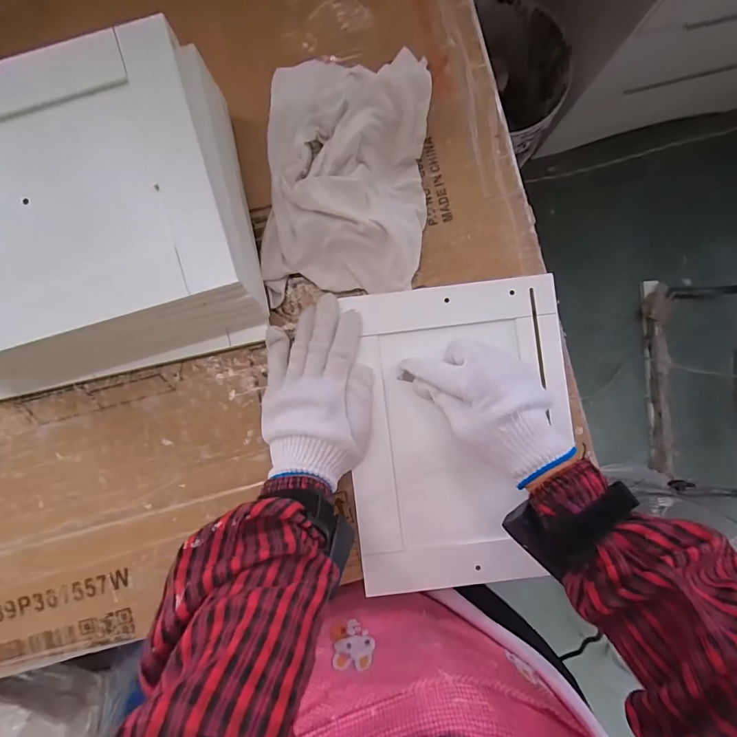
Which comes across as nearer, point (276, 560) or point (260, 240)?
point (276, 560)

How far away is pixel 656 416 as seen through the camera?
1195 millimetres

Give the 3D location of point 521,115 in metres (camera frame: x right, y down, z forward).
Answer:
(0.359, -0.594, 0.990)

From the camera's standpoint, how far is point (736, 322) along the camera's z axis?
42.75 inches

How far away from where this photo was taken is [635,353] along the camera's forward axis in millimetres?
1210

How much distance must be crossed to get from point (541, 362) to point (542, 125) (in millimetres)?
655

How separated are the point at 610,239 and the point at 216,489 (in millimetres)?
1227

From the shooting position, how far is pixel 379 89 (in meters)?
0.362

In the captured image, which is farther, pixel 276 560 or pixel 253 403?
pixel 253 403

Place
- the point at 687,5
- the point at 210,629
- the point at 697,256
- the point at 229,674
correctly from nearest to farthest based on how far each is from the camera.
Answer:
the point at 229,674 → the point at 210,629 → the point at 687,5 → the point at 697,256

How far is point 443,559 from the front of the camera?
41.6 cm

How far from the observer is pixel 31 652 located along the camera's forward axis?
40.8 cm

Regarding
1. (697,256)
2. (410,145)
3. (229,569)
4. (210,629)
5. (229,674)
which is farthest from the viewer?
(697,256)

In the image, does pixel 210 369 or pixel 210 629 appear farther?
pixel 210 369

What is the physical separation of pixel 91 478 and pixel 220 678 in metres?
0.299

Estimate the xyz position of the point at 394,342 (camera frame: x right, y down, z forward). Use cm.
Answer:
(2.5, -2.5, 41.6)

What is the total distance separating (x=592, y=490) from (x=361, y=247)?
0.924 feet

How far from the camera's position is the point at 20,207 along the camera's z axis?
42.2cm

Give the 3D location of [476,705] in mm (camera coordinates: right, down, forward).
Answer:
(79, 249, 311)

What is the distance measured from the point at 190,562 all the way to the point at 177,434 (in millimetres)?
174

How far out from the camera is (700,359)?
3.924 feet

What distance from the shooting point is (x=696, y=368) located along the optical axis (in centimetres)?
120.9

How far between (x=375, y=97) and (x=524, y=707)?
1.675ft
